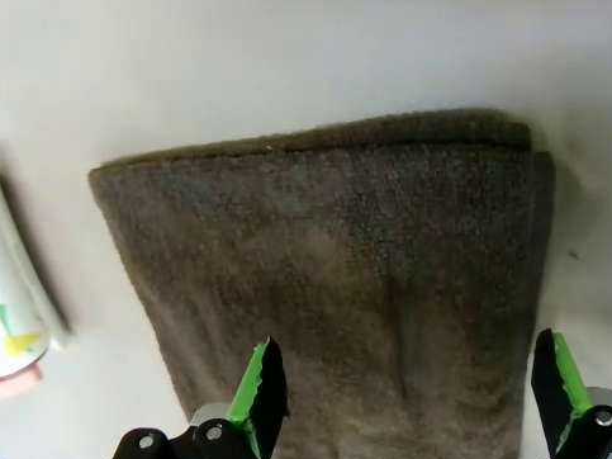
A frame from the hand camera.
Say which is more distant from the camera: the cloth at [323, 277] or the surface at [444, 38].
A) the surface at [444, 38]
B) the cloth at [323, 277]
B) the cloth at [323, 277]
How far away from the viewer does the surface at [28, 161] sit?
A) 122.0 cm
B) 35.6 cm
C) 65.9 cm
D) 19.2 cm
D) 19.2 cm
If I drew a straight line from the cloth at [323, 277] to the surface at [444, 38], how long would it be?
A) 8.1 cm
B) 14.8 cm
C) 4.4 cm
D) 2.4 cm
A) 8.1 cm
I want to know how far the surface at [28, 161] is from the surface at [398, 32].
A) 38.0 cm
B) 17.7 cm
B) 17.7 cm
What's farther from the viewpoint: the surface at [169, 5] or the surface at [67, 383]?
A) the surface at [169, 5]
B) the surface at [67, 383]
B) the surface at [67, 383]
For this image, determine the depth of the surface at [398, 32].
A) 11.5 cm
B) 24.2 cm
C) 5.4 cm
A) 11.5 cm
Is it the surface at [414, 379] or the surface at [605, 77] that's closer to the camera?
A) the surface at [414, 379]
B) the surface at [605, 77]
B) the surface at [605, 77]
